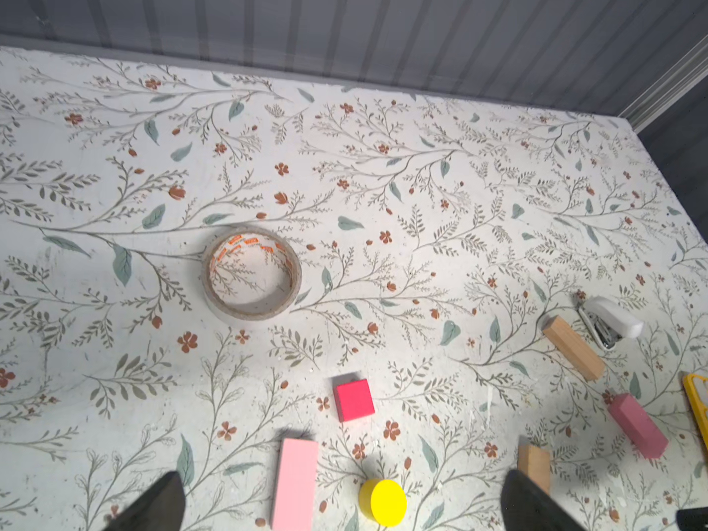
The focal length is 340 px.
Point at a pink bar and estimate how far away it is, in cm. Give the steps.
Pixel: (295, 483)
Edges: (276, 483), (314, 488)
Apparent size = sqrt((314 - 276)^2 + (488 - 483)^2) = 38 px
Real size: about 3.0 cm
Distance from the camera = focal length * real size / apparent size = 340 * 3.0 / 38 = 26.8 cm
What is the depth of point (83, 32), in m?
0.402
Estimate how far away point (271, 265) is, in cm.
34.2
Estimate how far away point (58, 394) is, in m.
0.255
